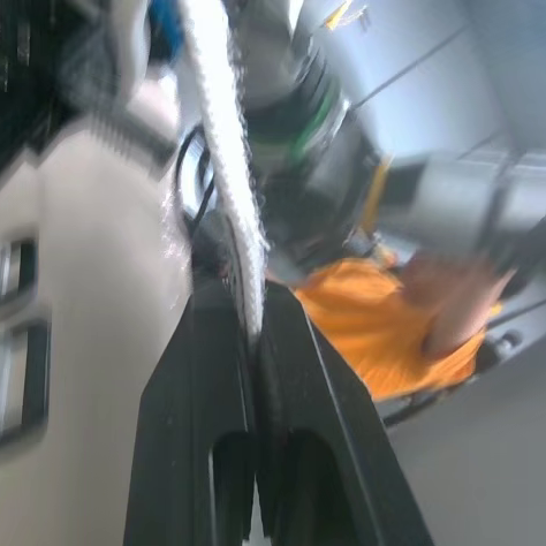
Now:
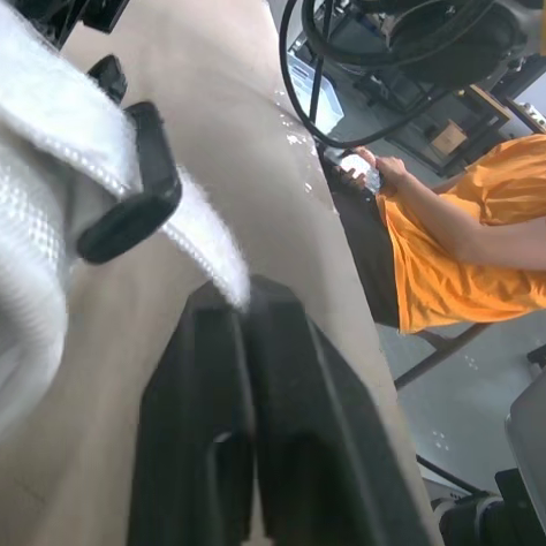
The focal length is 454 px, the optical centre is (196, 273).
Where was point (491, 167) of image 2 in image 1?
[335, 278]
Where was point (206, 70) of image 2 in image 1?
[108, 174]
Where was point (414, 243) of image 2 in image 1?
hidden
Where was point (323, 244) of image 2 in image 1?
hidden
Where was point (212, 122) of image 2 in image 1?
[103, 229]
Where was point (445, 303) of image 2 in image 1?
hidden
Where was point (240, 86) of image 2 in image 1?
[135, 193]
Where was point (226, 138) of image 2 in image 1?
[112, 247]
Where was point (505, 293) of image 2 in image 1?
hidden
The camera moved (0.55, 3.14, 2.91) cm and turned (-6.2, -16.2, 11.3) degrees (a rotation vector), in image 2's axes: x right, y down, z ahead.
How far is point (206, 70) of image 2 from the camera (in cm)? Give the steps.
Match in image 1: (108, 174)
Lens distortion: small
Without the rotation = (108, 174) rotated by (6.2, 16.2, -11.3) degrees = (213, 131)
Disparity in y = 131 − 70 = 61 px
Pixels from centre = 131 − 273 = -142 px
Depth = (focal length × move down − pixels from centre × move ahead) / disparity = (454 × 3.14 − (-142) × 2.91) / 61 = (1425.56 − (-413.22)) / 61 = 1838.78 / 61 = 30.1 cm
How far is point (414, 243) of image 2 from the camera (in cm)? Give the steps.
Match in image 1: hidden, so can't triangulate
Depth ≈ 92.0 cm
